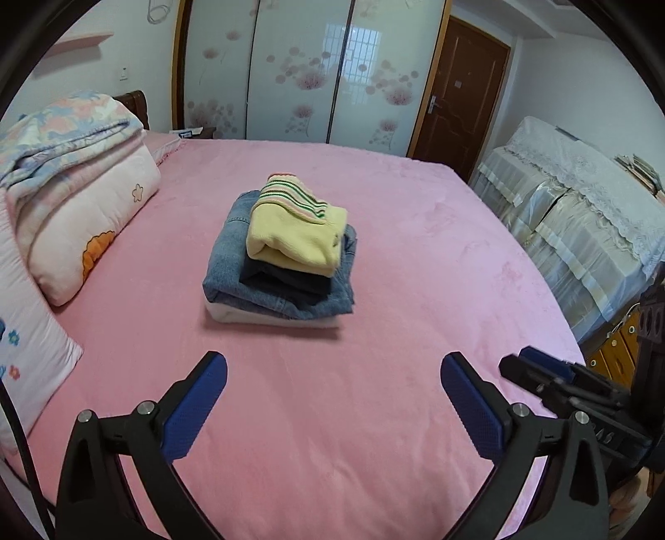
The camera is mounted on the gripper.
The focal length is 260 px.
**Please report the distance between the lens and the brown door. In millimetres, please. If something is missing from the image, reply 'absent'.**
1894 mm.

**What's the z-distance of the bed stand sliding wardrobe doors at pixel (299,70) from the camera (millimetres)? If something is missing from the image, reply 'absent'.**
1445 mm.

**Tell me the distance from the viewpoint to the yellow sweater. In millimetres, please. If something is missing from the image, reply 'absent'.**
375 mm.

